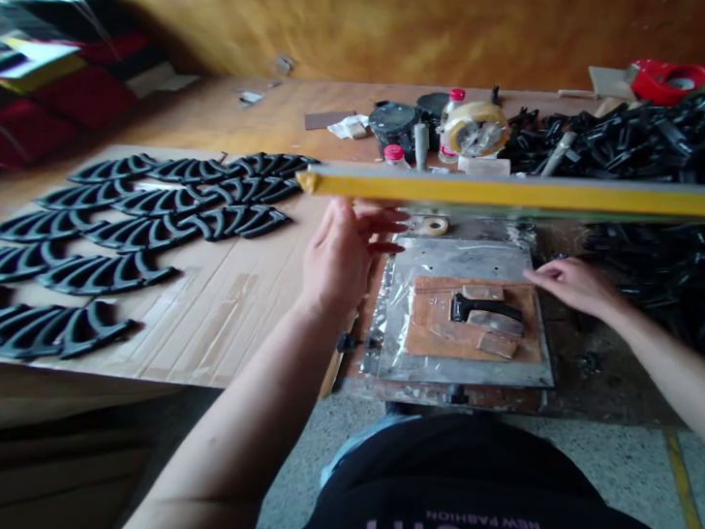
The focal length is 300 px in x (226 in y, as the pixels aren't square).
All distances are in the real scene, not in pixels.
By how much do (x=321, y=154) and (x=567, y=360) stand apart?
85.5cm

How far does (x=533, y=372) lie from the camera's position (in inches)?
15.62

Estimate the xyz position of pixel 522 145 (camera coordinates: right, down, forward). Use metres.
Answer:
(0.426, -0.405, 0.664)

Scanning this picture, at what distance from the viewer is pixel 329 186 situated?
152 mm

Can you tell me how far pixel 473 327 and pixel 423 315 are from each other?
80 millimetres

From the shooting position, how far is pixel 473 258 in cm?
50.6

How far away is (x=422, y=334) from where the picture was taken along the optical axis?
0.46 meters

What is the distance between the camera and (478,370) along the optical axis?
415 mm

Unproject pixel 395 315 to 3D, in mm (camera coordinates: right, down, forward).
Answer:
(69, 107, 487)

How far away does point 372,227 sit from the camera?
30.0 centimetres

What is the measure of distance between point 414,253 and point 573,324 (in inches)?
13.05

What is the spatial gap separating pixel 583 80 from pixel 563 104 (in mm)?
156

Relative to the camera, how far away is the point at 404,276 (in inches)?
20.37

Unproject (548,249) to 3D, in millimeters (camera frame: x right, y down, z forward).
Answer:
(404, -38, 555)

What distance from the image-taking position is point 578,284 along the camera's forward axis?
0.33 m

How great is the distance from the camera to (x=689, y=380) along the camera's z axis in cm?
22.3

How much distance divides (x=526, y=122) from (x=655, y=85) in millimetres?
327

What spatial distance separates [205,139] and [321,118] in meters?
0.35
